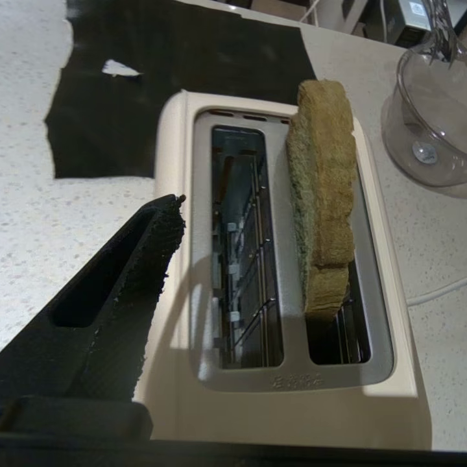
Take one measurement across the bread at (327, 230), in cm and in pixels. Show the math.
Real size ≈ 10.1 cm
Opposite edges: (314, 81), (335, 312)
Apparent size = sqrt((335 - 314)^2 + (312 - 81)^2) = 232 px
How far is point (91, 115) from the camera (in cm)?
39.6
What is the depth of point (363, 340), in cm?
19.6
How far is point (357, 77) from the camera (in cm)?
54.8
